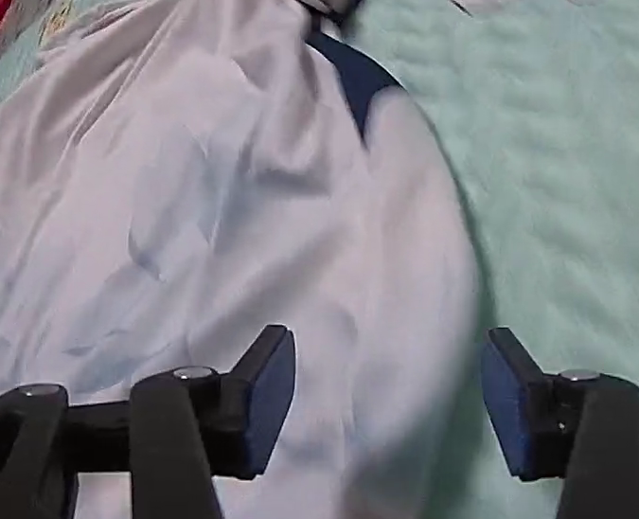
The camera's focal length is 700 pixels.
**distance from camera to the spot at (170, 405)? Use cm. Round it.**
It's 9 cm away.

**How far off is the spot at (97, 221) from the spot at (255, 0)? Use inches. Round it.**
Close to 7 in.

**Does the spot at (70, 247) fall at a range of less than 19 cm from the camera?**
No.

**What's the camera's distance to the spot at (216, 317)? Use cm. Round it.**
About 28 cm.

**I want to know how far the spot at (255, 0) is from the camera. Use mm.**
The camera is 360 mm from the spot at (255, 0).

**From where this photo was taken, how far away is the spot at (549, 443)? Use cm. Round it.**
Its depth is about 10 cm.

